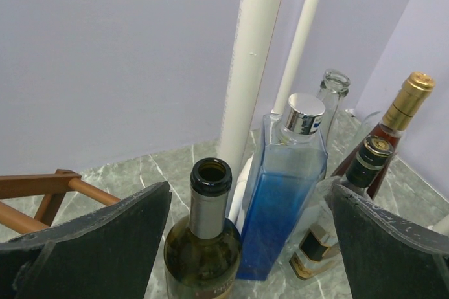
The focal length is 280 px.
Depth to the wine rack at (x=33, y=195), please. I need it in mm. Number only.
273
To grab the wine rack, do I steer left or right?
left
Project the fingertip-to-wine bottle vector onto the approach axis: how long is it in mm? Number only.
11
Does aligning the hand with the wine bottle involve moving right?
No.
